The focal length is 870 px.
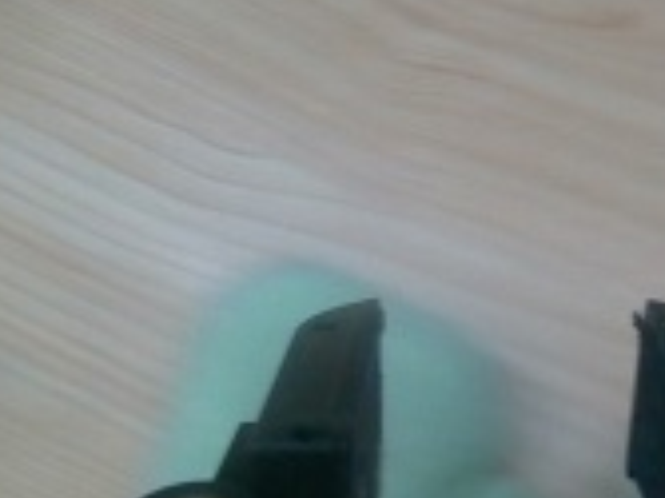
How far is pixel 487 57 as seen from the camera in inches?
9.78

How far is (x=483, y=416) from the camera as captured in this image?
0.186 metres

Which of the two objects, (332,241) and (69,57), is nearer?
(332,241)

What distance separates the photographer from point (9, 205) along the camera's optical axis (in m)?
0.232

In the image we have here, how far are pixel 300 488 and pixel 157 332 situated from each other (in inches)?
5.34

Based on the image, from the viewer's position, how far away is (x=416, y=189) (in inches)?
8.82

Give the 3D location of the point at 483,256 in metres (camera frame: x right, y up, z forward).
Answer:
(0.037, -0.002, 0.211)

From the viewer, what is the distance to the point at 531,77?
24.3 centimetres

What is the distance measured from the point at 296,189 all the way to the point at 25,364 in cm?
7.8

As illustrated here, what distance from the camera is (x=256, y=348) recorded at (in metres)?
0.179

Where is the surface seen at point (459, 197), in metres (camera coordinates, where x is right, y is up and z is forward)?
(0.033, 0.013, 0.222)

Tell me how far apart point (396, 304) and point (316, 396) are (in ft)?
0.397

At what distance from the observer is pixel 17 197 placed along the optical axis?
0.233 m

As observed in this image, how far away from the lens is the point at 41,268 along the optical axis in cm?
22.0

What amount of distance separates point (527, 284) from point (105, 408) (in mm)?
102

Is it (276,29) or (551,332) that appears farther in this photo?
(276,29)

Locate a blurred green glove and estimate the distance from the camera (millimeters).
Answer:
(459, 460), 177 millimeters

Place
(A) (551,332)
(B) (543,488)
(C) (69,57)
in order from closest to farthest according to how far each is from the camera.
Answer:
(B) (543,488) < (A) (551,332) < (C) (69,57)
